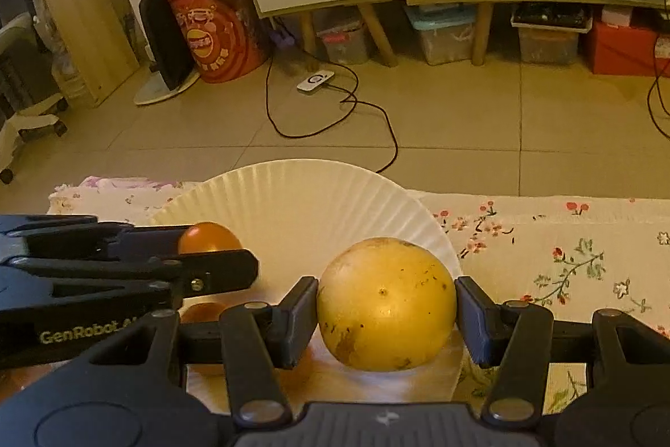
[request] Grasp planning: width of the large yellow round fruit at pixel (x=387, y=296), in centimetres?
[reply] It's about 4.4cm across.
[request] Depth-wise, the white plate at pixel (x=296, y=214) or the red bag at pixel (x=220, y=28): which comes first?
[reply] The white plate is the nearer one.
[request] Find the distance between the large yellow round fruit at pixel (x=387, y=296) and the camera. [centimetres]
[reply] It's about 12.3cm away.
